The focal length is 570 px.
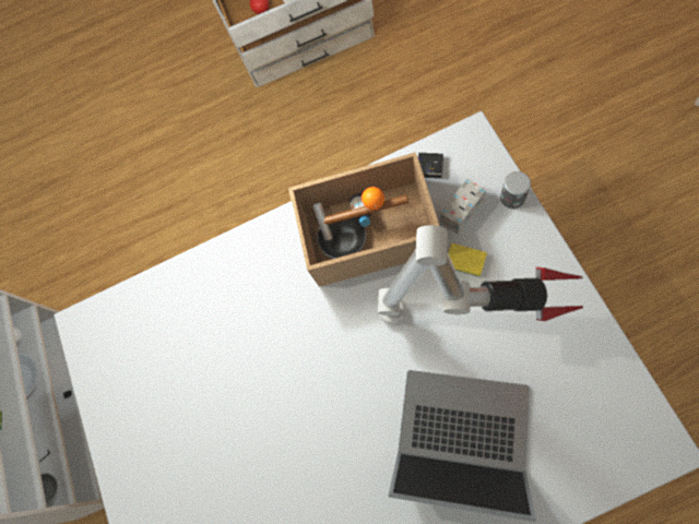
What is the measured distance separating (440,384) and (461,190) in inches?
22.11

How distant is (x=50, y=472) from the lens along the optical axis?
79.09 inches

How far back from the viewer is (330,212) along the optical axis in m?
1.786

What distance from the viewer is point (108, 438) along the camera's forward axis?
1.666 meters

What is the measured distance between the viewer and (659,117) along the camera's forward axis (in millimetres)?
2456

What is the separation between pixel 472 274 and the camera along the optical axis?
5.438 ft

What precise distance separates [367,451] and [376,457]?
29 millimetres

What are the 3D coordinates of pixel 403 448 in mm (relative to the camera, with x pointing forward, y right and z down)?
(1530, 145, 501)

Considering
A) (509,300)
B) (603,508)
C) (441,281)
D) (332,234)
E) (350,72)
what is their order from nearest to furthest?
(441,281), (509,300), (603,508), (332,234), (350,72)

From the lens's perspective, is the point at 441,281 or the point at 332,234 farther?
the point at 332,234

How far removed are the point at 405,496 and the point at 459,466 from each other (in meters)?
0.209

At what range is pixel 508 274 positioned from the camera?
5.406ft

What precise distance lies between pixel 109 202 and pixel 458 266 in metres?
1.837

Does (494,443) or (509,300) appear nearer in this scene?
(509,300)

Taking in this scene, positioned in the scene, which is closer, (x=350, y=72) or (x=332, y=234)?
(x=332, y=234)

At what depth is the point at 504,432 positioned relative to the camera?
4.938 ft

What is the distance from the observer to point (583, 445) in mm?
1480

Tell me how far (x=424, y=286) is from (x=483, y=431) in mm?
433

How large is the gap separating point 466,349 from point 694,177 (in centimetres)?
145.8

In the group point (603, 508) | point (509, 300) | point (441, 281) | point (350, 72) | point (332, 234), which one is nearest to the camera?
point (441, 281)

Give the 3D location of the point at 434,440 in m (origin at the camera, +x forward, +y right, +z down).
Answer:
(1.524, 0.227, 0.478)

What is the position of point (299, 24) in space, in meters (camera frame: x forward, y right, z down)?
(2.575, -0.225, -1.075)

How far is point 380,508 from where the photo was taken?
1503 mm
